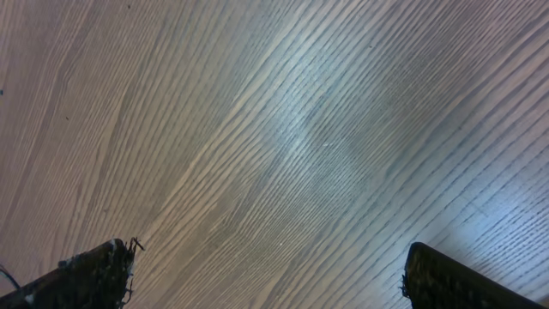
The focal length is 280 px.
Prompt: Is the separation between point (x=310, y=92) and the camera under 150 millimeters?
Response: Nope.

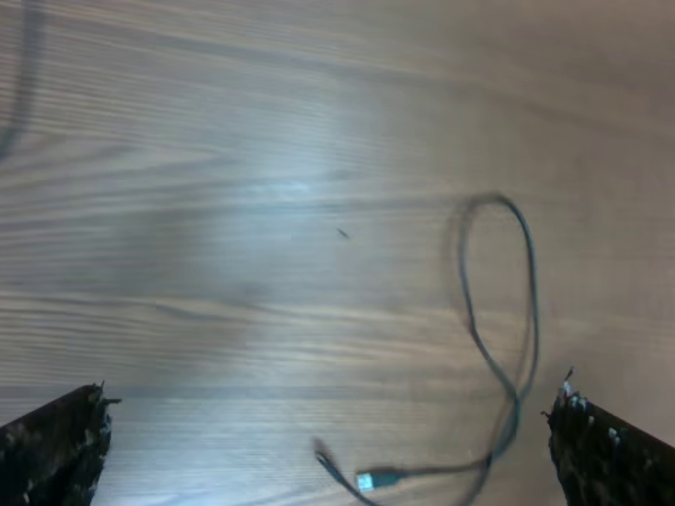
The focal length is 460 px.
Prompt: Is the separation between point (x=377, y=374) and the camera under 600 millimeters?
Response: Yep.

